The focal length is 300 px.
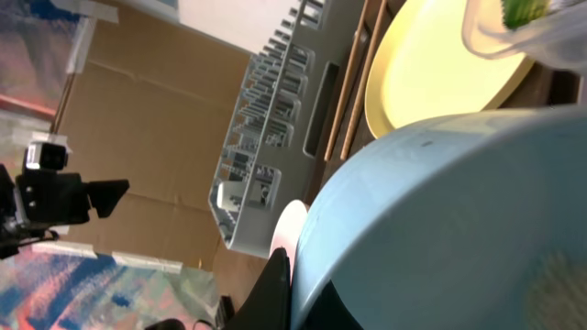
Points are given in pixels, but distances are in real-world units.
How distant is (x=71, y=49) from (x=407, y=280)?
115.7cm

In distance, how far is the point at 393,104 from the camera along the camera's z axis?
1.031ft

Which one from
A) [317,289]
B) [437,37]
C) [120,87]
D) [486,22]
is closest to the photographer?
[317,289]

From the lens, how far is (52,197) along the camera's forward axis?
40.8 centimetres

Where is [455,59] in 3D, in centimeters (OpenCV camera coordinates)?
(13.9, -8.9, 25.0)

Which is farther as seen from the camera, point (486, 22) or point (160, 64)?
point (160, 64)

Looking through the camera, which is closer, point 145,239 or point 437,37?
point 437,37

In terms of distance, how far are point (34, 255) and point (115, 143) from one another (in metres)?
0.431

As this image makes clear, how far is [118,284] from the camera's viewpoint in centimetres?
101.2

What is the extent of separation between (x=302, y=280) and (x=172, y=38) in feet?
3.671

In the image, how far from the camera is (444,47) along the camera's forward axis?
26.6cm

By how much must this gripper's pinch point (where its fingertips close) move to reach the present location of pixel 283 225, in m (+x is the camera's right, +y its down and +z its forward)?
(-0.010, 0.052, 0.323)

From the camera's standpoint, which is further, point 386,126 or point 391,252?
point 386,126

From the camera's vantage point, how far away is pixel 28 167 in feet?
1.417

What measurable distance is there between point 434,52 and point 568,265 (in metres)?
0.221

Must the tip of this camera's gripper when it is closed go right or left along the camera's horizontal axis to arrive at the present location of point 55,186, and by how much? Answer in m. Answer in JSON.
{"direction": "left", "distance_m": 0.324}

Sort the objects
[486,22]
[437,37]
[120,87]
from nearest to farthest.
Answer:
[486,22]
[437,37]
[120,87]

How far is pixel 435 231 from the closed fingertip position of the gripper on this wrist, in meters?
0.061

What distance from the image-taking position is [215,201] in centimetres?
81.0

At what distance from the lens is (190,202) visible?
1056 millimetres

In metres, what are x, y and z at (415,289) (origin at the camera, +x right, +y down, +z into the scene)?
(0.053, 0.053, 0.125)

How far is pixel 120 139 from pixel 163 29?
1.301 feet

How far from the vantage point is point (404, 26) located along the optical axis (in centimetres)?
32.1

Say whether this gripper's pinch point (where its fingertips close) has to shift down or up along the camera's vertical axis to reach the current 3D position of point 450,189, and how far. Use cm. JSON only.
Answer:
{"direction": "up", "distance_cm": 2.6}

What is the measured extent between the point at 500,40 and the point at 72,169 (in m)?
1.133

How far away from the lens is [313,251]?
73mm

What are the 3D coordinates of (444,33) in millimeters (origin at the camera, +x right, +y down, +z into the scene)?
(141, -120, 271)
